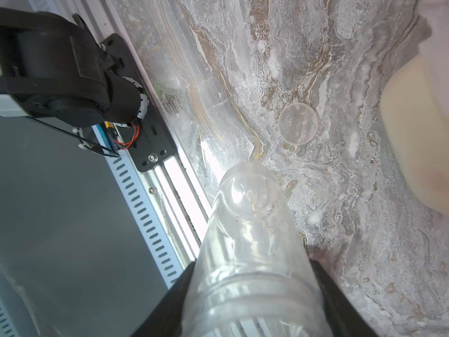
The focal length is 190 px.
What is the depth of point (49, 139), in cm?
33.1
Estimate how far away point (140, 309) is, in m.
0.328
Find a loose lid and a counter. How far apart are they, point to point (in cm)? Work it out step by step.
Loose lid: at (298, 124), depth: about 27.2 cm
Counter: at (345, 73), depth: about 25.9 cm
Difference across the image: about 8.8 cm
Depth difference = 27.2 - 25.9 = 1.3 cm
Total distance = sqrt(difference across the image^2 + depth difference^2) = sqrt(8.8^2 + 1.3^2) = 8.9 cm
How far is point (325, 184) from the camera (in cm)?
27.3
